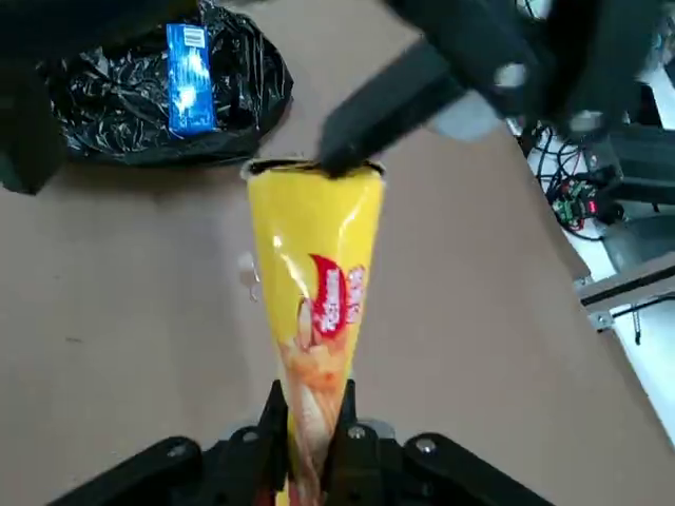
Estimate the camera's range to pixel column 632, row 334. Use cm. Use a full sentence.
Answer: The camera is separated from pixel column 632, row 334 by 57.4 centimetres.
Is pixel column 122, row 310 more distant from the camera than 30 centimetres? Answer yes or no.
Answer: yes
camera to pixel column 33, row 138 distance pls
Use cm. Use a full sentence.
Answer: From where the picture was taken, pixel column 33, row 138 is about 13.7 centimetres away.
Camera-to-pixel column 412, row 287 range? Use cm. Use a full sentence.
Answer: Pixel column 412, row 287 has a depth from the camera of 55.2 centimetres.
